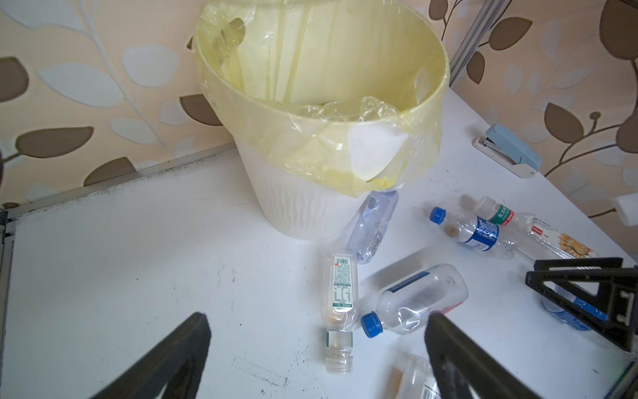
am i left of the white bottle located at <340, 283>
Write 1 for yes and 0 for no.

1

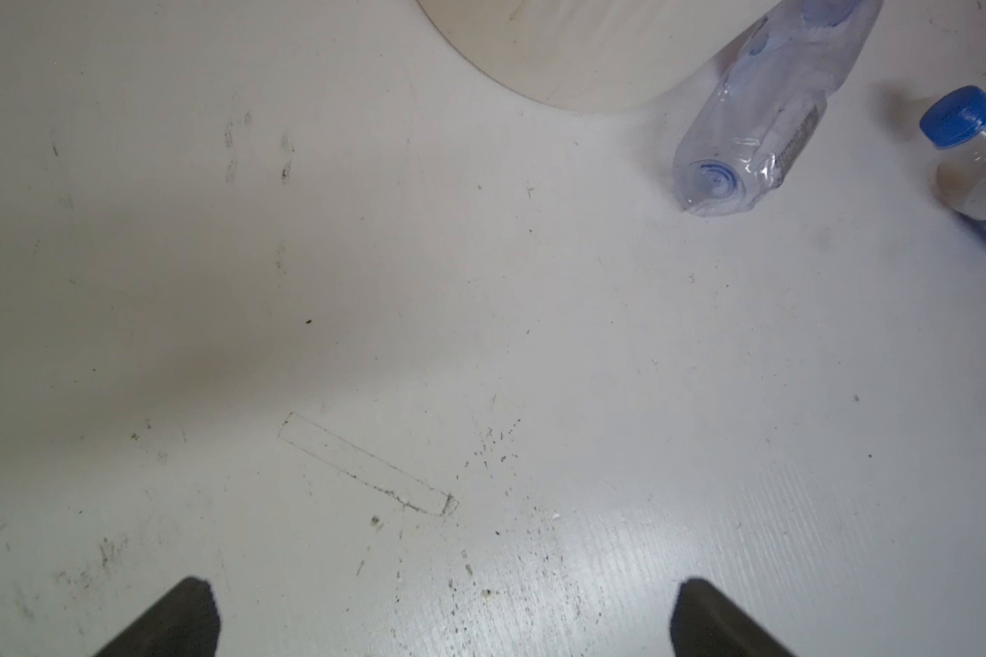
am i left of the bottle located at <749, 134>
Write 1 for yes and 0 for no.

1

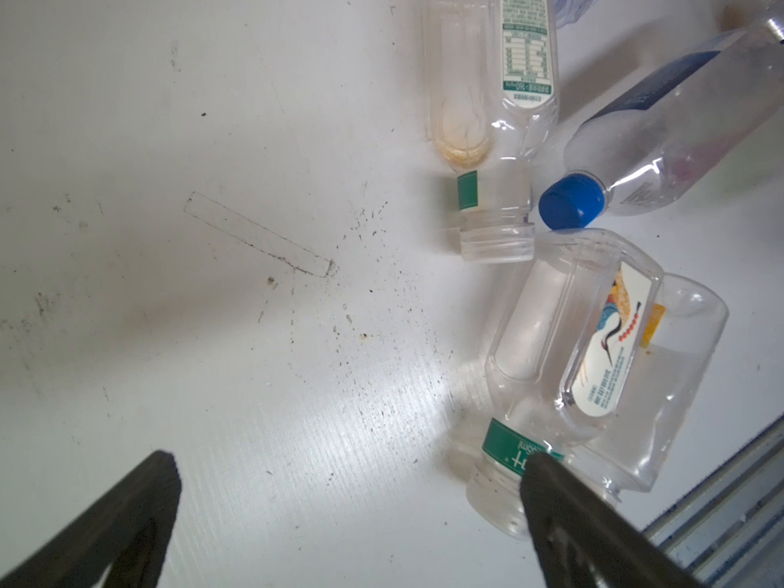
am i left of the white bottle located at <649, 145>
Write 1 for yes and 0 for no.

1

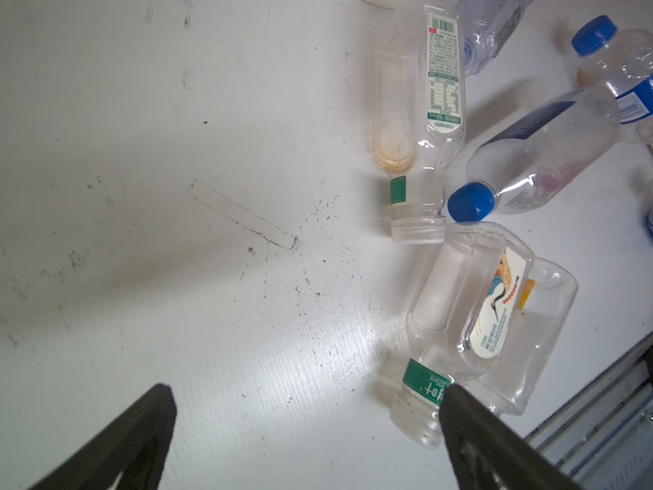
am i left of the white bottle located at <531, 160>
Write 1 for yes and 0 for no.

1

